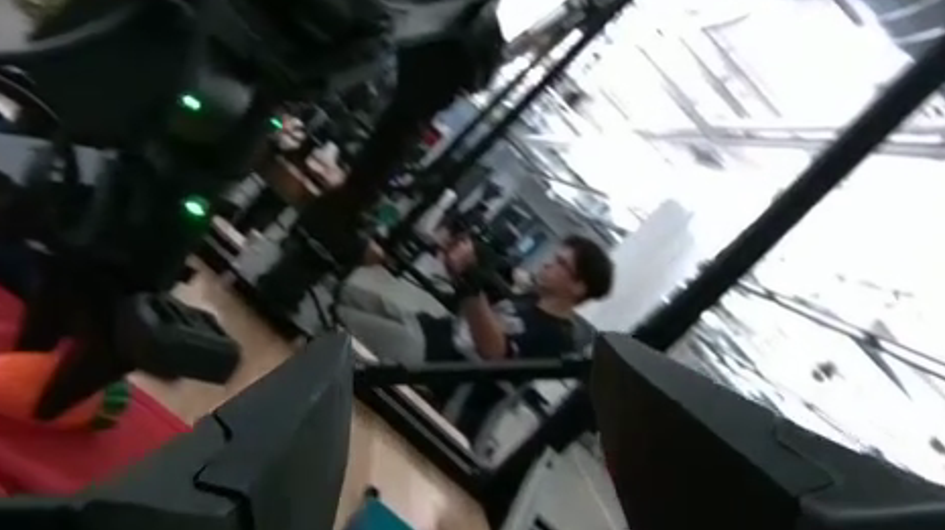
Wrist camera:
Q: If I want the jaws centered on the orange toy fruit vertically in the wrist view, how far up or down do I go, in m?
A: down by 0.121 meters
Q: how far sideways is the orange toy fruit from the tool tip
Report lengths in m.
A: left by 0.227 meters
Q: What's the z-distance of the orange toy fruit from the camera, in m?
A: 0.334 meters
